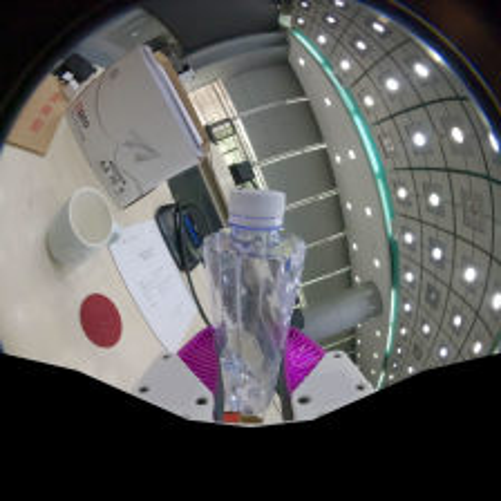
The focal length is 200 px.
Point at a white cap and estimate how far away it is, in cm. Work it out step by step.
Pixel: (247, 206)
Opposite edges: (257, 191), (257, 227)
Apparent size = 227 - 191 = 36 px
Actual size ~ 1.7 cm
Distance from the camera = focal length * actual size / apparent size = 200 * 1.7 / 36 = 9.4 cm
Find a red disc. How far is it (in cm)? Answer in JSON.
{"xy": [99, 318], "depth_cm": 22.7}
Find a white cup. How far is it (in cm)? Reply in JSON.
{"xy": [88, 224], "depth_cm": 21.2}
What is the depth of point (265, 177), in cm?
489.2
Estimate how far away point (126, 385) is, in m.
0.21
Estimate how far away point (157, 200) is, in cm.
53.5
